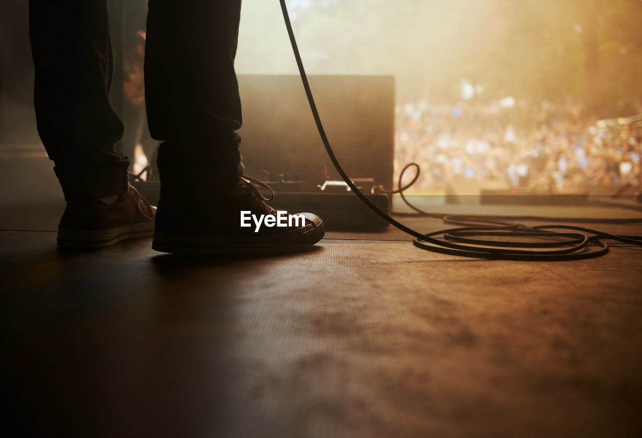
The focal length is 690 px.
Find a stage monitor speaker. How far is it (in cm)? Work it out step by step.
Location: (298, 133)
Edges: (243, 125), (393, 130)
Apparent span = sqrt((393 - 243)^2 + (130 - 125)^2) = 150 px
Physical span: about 50.0 cm
Distance = focal length * physical span / apparent span = 690 * 50.0 / 150 = 230.0 cm
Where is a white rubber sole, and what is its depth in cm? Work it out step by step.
Location: (240, 241)
Edges: (151, 246), (322, 237)
Apparent span = sqrt((322 - 151)^2 + (246 - 237)^2) = 171 px
Physical span: about 28.0 cm
Distance = focal length * physical span / apparent span = 690 * 28.0 / 171 = 113.0 cm
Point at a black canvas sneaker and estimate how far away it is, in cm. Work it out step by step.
Location: (232, 224)
Edges: (156, 222), (323, 227)
Apparent span = sqrt((323 - 156)^2 + (227 - 222)^2) = 167 px
Physical span: about 27.1 cm
Distance = focal length * physical span / apparent span = 690 * 27.1 / 167 = 112.0 cm
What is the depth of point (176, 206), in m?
1.092
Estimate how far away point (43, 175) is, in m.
2.702
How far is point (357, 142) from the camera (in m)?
2.296
